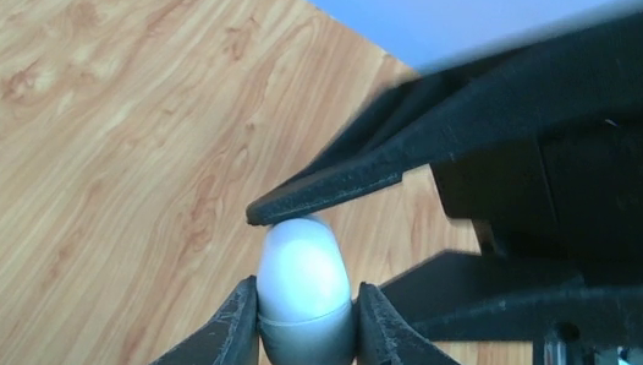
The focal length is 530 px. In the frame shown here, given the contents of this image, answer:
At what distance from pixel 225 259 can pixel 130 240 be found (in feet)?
0.26

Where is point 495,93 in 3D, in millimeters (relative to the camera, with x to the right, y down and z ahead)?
(45, -23, 139)

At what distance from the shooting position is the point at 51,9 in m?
0.51

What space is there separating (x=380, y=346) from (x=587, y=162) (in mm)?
95

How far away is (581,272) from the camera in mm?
158

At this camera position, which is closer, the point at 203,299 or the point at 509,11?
the point at 203,299

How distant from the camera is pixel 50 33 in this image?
0.50 metres

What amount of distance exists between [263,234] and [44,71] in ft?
0.78

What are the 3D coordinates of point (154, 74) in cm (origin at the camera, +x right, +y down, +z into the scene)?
(-16.4, -10.5, 52.6)

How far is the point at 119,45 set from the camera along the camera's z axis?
52.5 cm

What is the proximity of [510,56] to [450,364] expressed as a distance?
9.0 centimetres

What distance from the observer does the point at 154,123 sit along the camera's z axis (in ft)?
1.61

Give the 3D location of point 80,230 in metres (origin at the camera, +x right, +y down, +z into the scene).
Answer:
(-0.185, 0.037, 0.400)

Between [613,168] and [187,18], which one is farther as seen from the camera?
[187,18]

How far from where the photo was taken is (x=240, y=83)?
575 millimetres

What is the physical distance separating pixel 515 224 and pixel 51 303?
31.9 centimetres

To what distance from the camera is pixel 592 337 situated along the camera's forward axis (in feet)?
0.48

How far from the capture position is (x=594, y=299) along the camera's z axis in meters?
0.14

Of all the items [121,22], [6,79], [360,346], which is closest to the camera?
[360,346]

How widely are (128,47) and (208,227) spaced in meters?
0.21

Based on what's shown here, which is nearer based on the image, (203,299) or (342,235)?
(203,299)

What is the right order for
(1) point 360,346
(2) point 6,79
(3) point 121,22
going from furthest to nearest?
(3) point 121,22, (2) point 6,79, (1) point 360,346

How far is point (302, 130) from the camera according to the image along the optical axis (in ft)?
1.90
